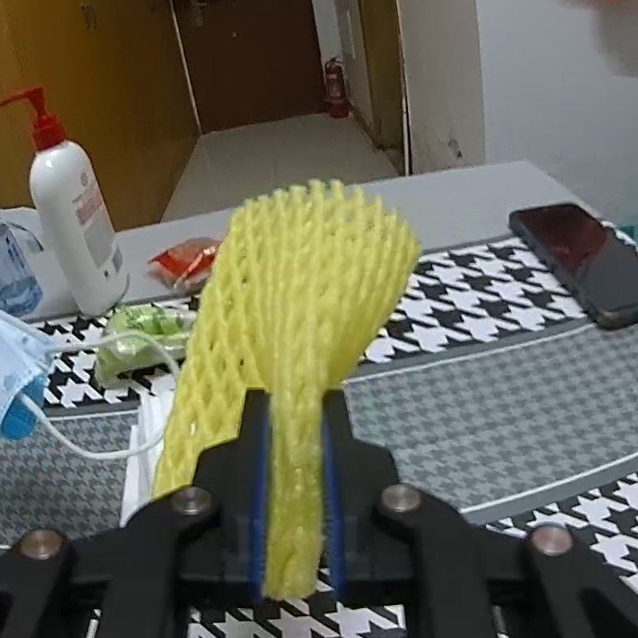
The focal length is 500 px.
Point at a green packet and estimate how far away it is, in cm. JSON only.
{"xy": [123, 354], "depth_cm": 30.9}
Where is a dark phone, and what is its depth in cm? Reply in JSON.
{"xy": [608, 278], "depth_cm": 31.3}
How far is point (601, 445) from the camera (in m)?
0.216
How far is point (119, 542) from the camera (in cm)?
6.8
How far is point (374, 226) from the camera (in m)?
0.147
